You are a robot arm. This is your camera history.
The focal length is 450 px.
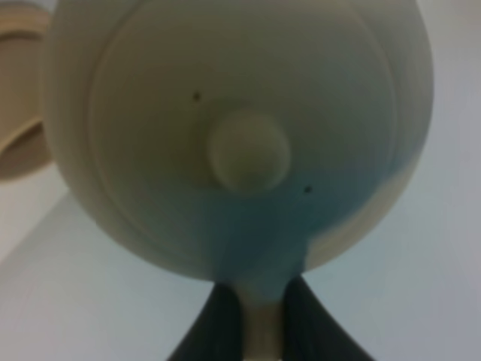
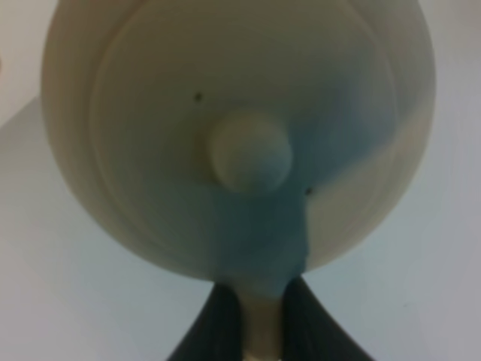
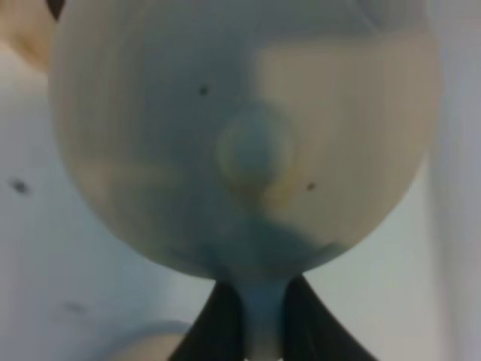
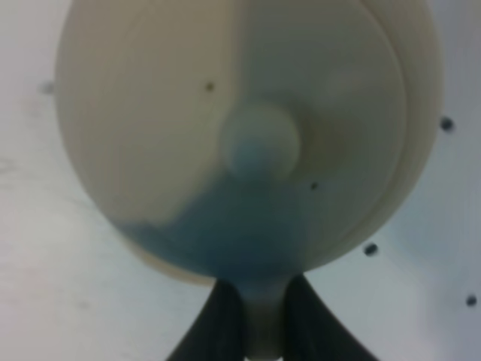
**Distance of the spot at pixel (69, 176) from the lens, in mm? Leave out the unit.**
218

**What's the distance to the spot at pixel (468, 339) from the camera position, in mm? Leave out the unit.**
253

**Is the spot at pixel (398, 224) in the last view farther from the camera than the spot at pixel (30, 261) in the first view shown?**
nope

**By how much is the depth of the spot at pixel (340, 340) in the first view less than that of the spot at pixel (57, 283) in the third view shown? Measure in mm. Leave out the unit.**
155

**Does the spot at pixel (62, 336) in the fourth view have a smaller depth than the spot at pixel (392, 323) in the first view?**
yep

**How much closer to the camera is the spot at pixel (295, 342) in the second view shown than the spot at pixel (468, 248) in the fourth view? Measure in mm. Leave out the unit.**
148

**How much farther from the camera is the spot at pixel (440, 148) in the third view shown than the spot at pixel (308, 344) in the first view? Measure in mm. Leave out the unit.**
375

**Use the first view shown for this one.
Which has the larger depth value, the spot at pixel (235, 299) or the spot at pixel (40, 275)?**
spot at pixel (40, 275)

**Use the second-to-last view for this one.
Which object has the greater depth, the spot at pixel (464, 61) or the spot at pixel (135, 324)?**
spot at pixel (464, 61)

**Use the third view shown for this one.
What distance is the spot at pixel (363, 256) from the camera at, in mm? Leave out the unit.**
397

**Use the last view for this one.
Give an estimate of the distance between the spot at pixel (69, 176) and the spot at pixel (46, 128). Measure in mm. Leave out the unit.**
25

